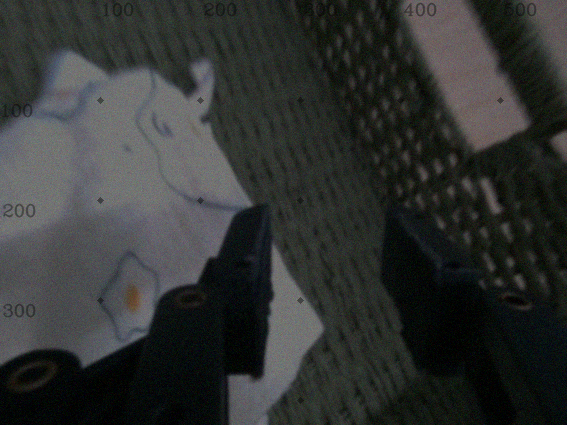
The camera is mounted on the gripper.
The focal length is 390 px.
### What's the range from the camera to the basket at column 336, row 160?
Close to 23.1 centimeters.

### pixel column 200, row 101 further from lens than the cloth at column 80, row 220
yes

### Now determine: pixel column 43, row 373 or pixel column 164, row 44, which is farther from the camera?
Pixel column 164, row 44, I'd say.

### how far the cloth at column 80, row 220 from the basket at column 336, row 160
Around 14.1 centimeters.

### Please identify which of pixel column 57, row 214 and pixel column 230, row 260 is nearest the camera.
I'd say pixel column 230, row 260.

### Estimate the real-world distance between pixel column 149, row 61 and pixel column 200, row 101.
They're about 3.2 centimeters apart.

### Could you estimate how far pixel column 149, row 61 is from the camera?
That's 19.6 centimeters.

